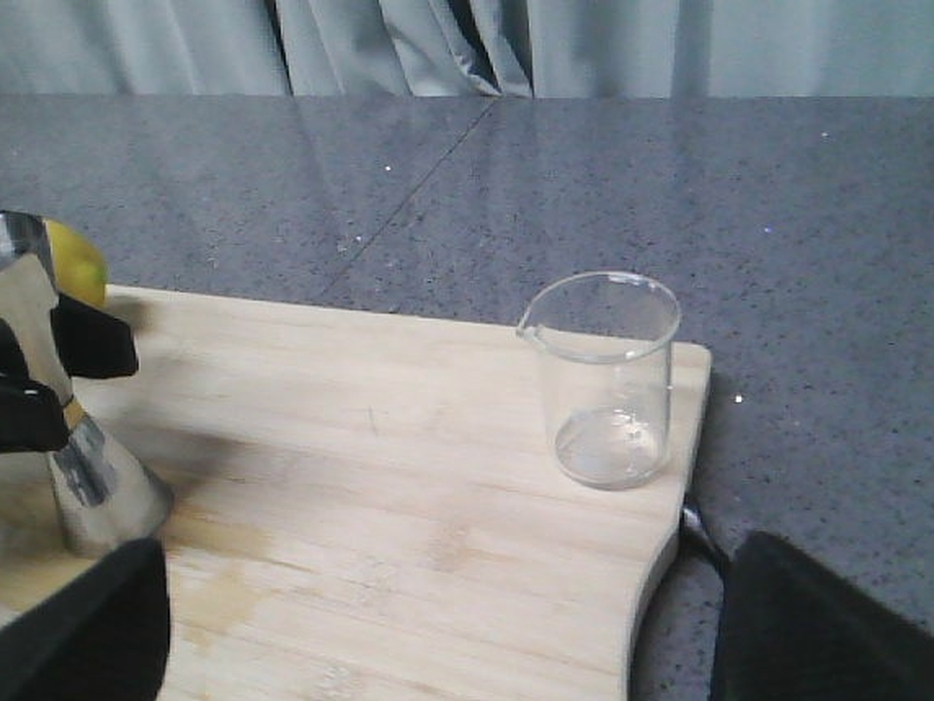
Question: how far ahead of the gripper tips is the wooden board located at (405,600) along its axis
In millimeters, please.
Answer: In the gripper's forward direction, the gap from the tips to the wooden board located at (405,600) measures 113 millimeters.

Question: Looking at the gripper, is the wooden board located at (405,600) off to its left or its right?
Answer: Measured against the claw, the wooden board located at (405,600) lies left.

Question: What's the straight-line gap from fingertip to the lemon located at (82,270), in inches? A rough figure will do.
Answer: Measured from the fingertips, the lemon located at (82,270) is 13 inches away.

